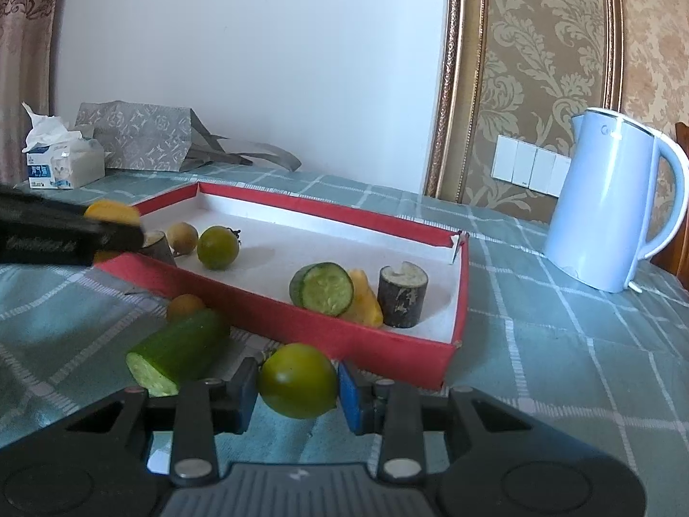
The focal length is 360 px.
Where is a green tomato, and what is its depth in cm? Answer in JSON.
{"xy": [298, 380], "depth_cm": 13.1}
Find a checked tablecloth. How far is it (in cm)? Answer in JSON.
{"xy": [548, 359], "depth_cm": 22.4}
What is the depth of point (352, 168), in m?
0.80
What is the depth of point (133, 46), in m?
0.81
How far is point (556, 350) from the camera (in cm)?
23.4
